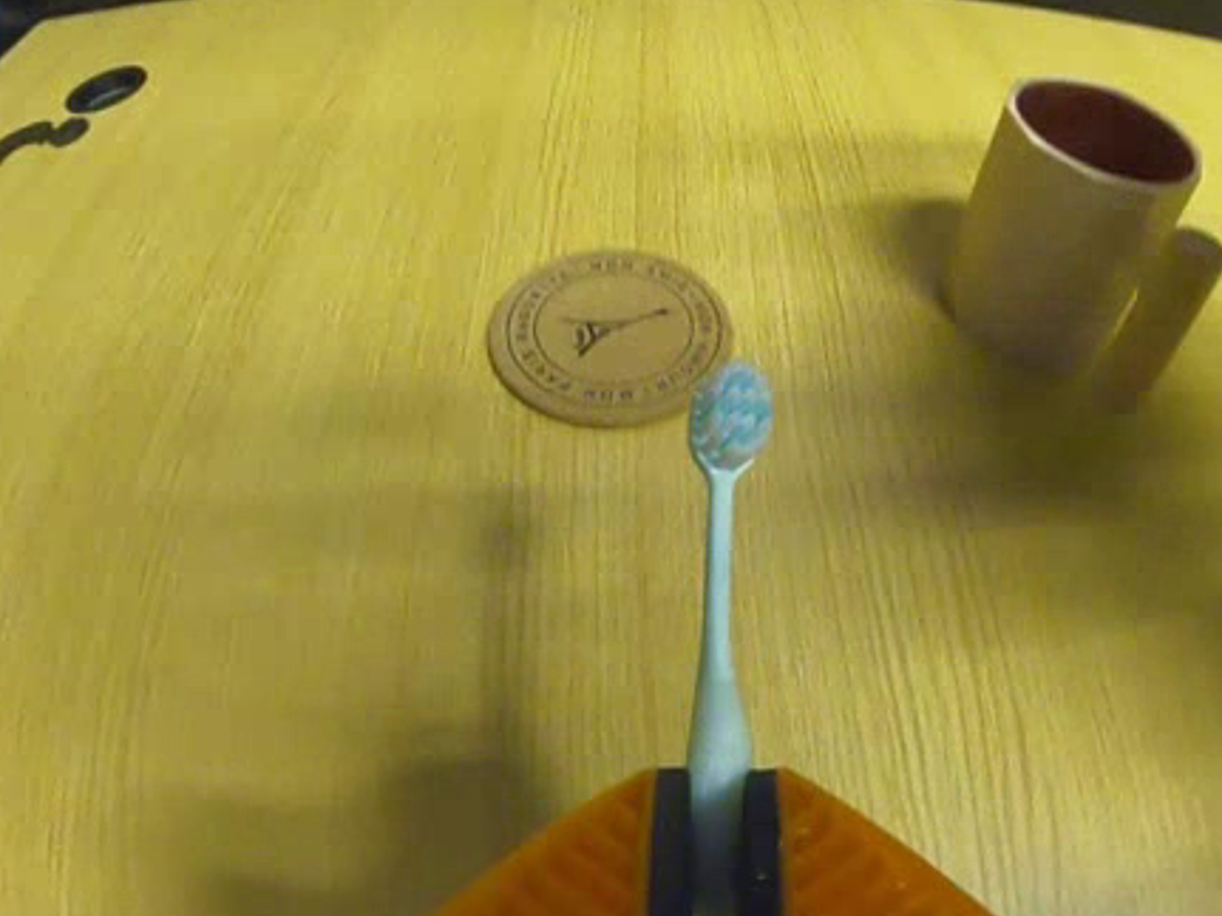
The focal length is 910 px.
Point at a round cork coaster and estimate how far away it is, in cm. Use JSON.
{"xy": [611, 336], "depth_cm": 33.2}
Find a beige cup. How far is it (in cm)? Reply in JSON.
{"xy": [1061, 225], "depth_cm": 29.7}
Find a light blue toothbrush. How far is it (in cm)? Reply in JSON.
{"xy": [718, 596], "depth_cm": 15.5}
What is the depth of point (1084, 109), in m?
0.323
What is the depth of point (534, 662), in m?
0.245
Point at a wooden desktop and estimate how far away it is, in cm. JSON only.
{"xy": [106, 540], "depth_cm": 24.7}
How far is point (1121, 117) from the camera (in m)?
0.318
